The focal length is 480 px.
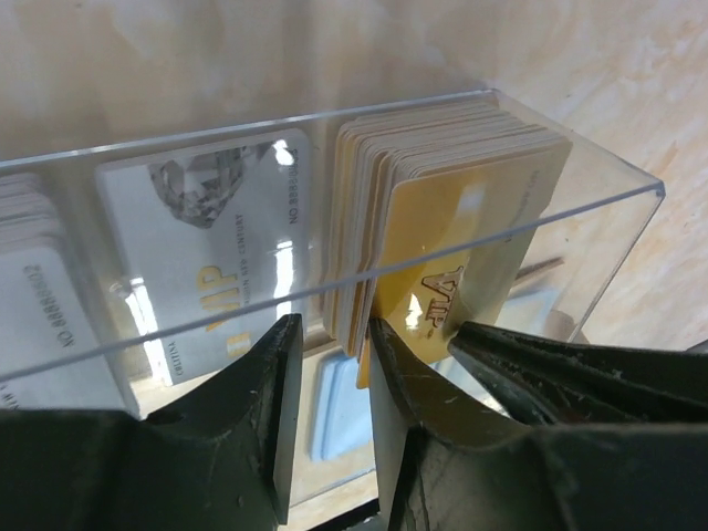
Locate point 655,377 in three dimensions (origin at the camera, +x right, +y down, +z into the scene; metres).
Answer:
(0.072, 0.027, 0.118)

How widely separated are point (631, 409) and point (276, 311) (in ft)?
0.352

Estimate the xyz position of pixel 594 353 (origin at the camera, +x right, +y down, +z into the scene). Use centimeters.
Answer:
(6.5, 2.4, 13.2)

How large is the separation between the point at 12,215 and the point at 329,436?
0.193 metres

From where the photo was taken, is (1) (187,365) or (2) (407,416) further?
(1) (187,365)

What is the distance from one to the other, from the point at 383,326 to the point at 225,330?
5.9 centimetres

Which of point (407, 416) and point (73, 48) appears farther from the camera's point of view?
point (73, 48)

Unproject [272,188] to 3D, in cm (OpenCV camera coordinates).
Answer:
(-2.3, -2.1, 13.1)

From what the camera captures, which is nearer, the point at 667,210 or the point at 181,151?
the point at 181,151

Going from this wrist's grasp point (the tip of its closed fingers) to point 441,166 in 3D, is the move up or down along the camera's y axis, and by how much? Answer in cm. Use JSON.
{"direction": "up", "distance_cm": 4.3}

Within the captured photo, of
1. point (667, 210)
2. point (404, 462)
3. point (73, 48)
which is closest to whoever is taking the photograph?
point (404, 462)

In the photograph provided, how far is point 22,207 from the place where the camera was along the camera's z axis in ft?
0.309

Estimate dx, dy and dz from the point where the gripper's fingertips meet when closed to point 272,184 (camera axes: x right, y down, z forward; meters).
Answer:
(-0.015, -0.042, -0.019)

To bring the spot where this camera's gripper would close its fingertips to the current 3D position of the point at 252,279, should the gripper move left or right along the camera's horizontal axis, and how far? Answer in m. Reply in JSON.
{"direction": "left", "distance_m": 0.024}

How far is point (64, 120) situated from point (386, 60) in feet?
0.271

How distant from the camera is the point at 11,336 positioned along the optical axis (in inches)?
3.65

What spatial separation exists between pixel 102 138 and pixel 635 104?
200mm

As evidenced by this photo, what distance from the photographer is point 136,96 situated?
0.107m

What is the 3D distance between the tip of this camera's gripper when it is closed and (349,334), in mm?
8

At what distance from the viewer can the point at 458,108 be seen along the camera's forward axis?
14.5cm

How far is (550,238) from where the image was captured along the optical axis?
239 mm

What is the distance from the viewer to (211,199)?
12.3 centimetres

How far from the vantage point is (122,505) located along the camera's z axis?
3.3 cm

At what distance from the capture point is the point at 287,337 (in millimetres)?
118

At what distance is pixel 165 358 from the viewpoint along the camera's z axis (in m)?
0.155

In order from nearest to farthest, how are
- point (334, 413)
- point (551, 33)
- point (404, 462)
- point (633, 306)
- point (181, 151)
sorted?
point (404, 462) → point (181, 151) → point (551, 33) → point (334, 413) → point (633, 306)

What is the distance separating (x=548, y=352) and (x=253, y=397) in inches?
3.74
